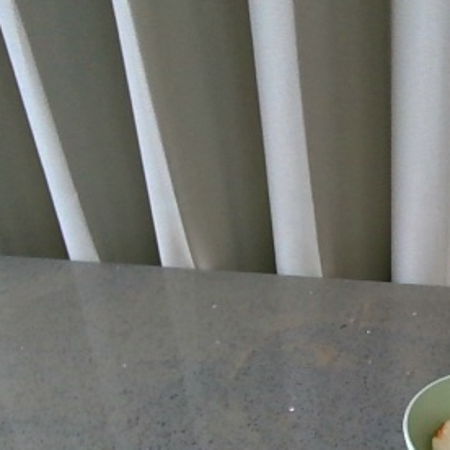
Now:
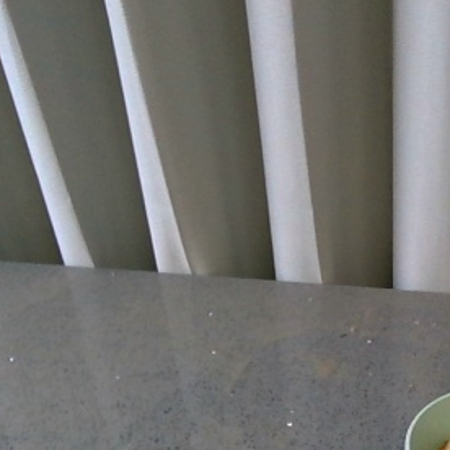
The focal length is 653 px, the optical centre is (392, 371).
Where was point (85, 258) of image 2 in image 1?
[91, 253]
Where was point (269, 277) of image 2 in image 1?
[271, 271]
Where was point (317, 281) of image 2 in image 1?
[317, 274]
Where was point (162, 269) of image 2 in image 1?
[166, 263]
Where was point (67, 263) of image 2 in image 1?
[73, 258]
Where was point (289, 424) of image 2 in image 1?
[291, 409]
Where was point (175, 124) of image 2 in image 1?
[180, 122]
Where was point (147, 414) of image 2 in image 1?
[154, 400]
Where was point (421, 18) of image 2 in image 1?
[418, 19]
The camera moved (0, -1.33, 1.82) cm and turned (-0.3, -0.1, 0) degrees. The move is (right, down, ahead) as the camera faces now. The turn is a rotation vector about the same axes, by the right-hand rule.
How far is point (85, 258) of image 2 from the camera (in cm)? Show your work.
In image 1: (91, 253)
Lens distortion: small
Without the rotation = (91, 253) rotated by (0.3, 0.1, 0) degrees = (92, 250)
Disparity in y = 250 - 258 = -8 px, too small to triangulate
Depth ≈ 72.3 cm
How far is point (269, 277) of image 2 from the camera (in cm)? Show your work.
In image 1: (271, 271)
Lens distortion: small
Without the rotation = (271, 271) rotated by (0.3, 0.1, 0) degrees = (272, 268)
Disparity in y = 268 - 277 = -9 px, too small to triangulate
Depth ≈ 74.7 cm
